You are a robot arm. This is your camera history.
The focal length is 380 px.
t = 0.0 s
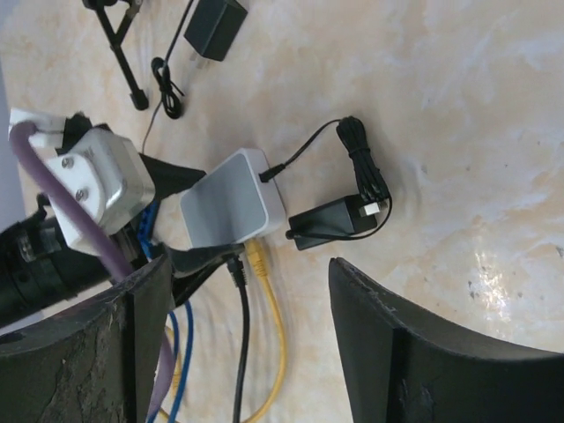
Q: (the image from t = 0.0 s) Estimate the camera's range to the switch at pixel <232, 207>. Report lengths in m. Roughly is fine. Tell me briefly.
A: 0.32 m, roughly.
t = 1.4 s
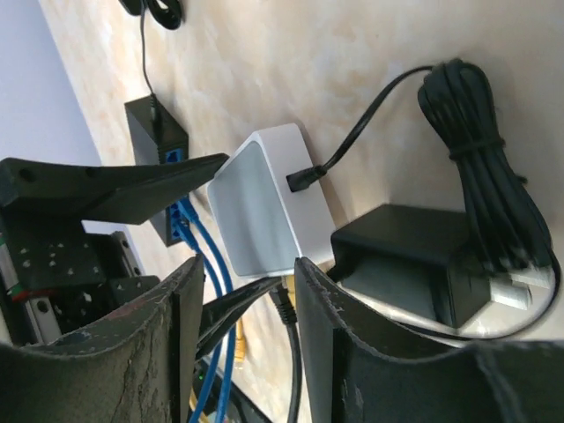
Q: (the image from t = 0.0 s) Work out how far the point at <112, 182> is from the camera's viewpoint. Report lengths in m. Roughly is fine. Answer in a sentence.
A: I'd estimate 0.17 m.
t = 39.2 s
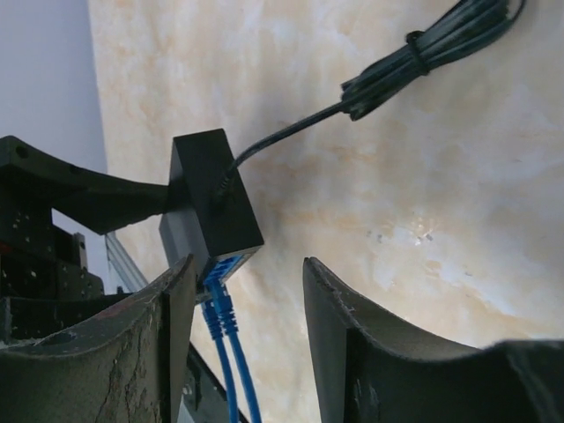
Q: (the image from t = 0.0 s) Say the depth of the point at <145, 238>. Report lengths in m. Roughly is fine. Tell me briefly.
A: Looks like 0.43 m.
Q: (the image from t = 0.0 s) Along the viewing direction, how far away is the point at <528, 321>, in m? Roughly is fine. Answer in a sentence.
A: It's 0.22 m away.
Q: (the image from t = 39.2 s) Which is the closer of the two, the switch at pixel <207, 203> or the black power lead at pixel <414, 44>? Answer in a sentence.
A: The black power lead is closer.
